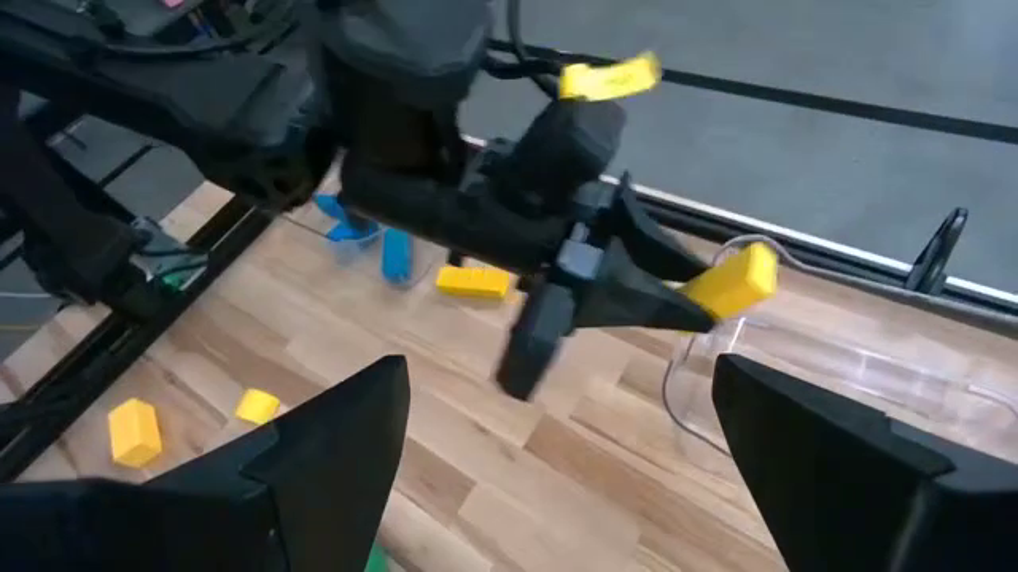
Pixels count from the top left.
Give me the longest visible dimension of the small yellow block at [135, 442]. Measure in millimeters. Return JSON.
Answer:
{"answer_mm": 72}
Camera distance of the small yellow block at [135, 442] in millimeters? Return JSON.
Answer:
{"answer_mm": 516}
